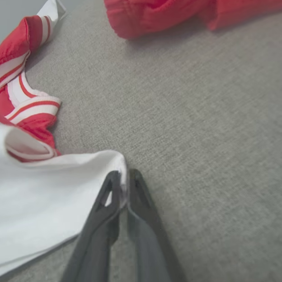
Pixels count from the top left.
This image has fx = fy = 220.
The actual distance between the point at column 257, row 43 and the point at column 181, row 176 is close to 7 cm.
The point at column 21, row 232 sits 10 cm from the camera.
Depth comparison of the point at column 109, row 97 and the point at column 257, row 43: the farther is the point at column 109, row 97.
From the viewpoint of this photo, the point at column 205, row 266 is 7 cm away.
The point at column 181, row 176 lies at roughly 9 cm from the camera.
distance from the point at column 109, row 97 to the point at column 205, row 266 is roughly 10 cm
Out of the point at column 128, row 19 and the point at column 73, row 186, the one further from the camera is the point at column 128, row 19.
Straight-line distance, the point at column 73, row 186 to the point at column 21, row 232: 3 cm.
